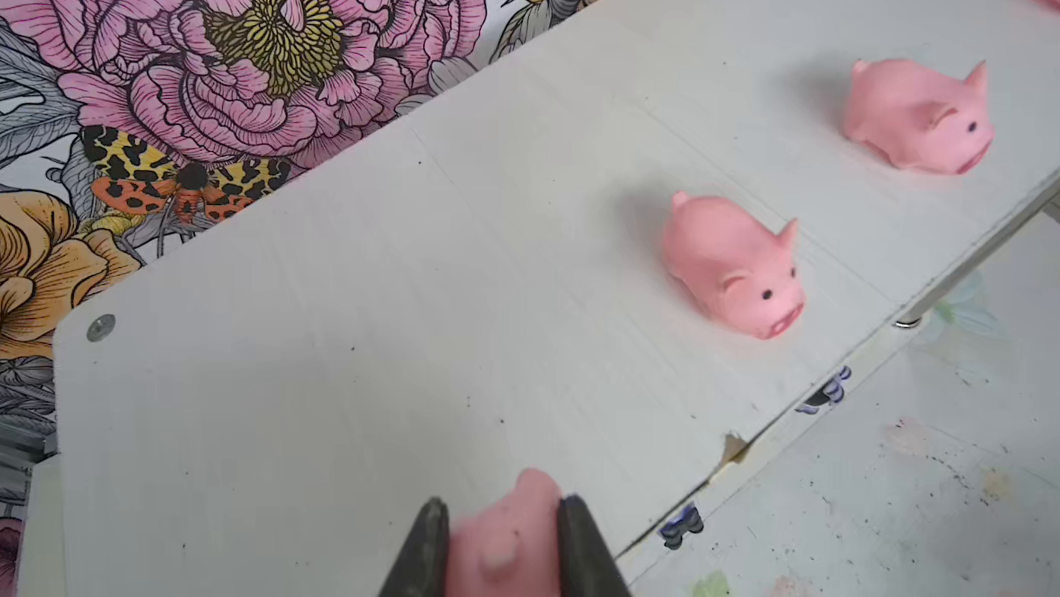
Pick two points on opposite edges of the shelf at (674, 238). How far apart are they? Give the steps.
Real span: about 42.6 cm
Edges: (65, 595), (1058, 14)
Span in the image = sqrt((1058 - 65)^2 + (595 - 14)^2) = 1150 px
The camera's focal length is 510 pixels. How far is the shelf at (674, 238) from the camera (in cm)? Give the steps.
Depth = focal length * real span / span in the image = 510 * 42.6 / 1150 = 18.9 cm
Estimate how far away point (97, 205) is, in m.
0.444
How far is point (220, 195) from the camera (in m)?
0.486
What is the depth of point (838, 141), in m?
0.204
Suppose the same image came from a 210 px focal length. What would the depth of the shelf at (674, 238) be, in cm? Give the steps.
Depth = focal length * real span / span in the image = 210 * 42.6 / 1150 = 7.8 cm
